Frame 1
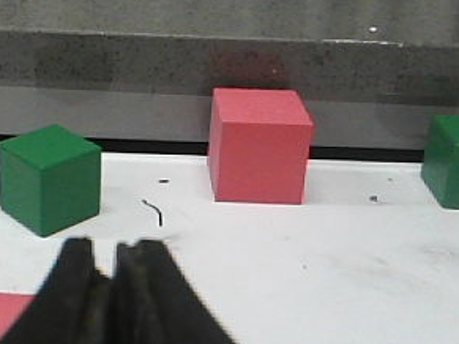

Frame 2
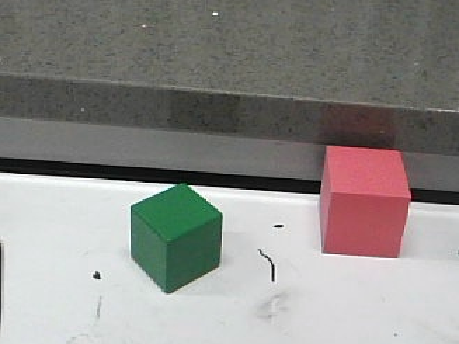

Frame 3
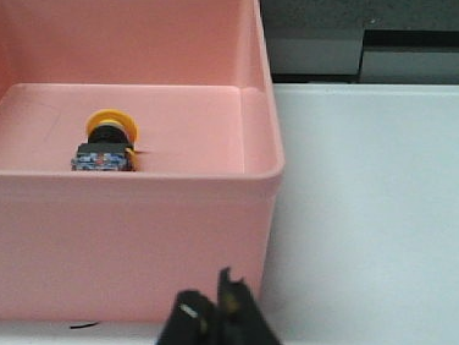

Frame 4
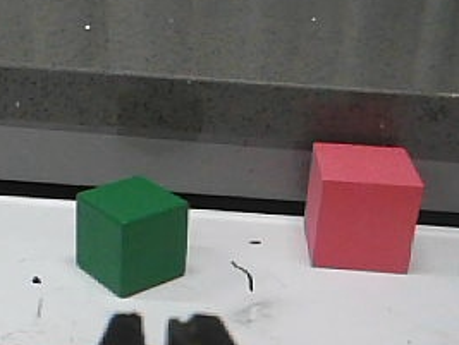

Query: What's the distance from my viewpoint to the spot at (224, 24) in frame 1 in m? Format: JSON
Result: {"estimate_m": 0.583}
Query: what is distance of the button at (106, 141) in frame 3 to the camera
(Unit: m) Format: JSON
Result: {"estimate_m": 0.429}
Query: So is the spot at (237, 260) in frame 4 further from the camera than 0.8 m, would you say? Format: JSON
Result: {"estimate": false}
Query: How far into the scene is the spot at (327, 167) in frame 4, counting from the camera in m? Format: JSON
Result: {"estimate_m": 0.517}
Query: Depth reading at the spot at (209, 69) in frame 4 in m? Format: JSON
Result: {"estimate_m": 0.570}
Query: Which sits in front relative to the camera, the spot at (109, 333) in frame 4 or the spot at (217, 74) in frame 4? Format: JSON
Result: {"estimate": "spot at (109, 333) in frame 4"}
